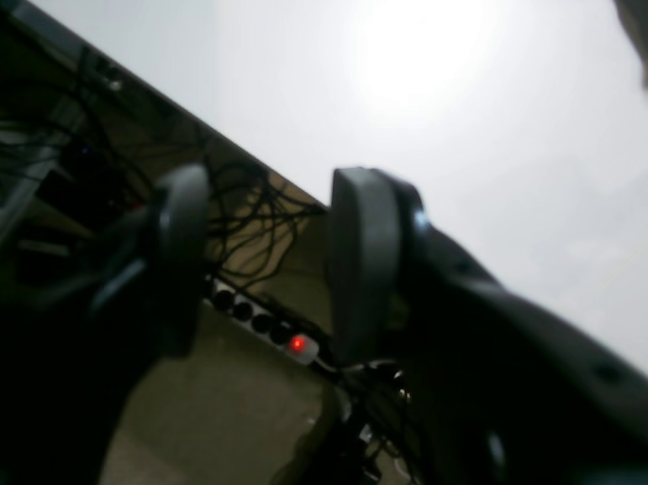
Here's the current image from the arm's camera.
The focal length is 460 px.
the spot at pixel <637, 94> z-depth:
23.0 centimeters
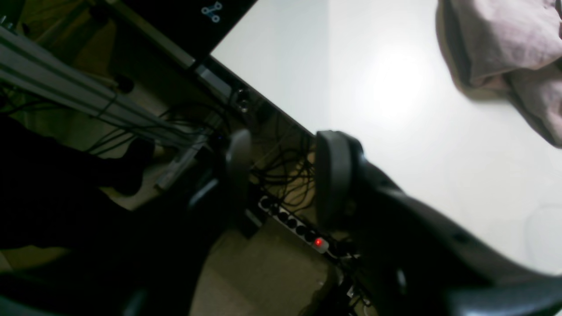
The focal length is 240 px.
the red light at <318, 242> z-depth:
88.2 centimeters
